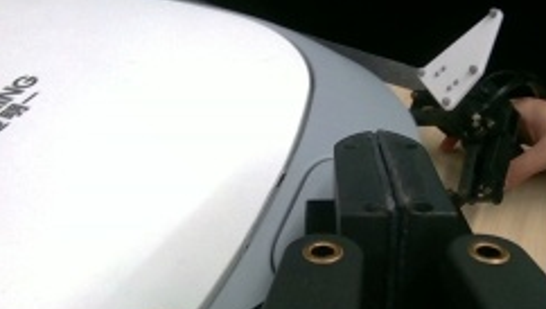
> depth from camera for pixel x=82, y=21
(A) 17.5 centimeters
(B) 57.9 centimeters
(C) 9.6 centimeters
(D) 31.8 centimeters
A
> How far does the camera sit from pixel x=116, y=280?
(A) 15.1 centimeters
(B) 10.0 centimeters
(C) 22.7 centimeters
B
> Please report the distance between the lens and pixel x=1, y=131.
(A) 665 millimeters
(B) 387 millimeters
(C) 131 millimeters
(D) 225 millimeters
C
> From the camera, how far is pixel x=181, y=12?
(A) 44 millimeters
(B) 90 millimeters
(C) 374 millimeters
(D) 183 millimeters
D
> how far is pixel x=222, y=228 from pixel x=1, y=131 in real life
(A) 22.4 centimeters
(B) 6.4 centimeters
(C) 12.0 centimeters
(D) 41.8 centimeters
B
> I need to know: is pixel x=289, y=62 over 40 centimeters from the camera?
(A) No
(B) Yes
A
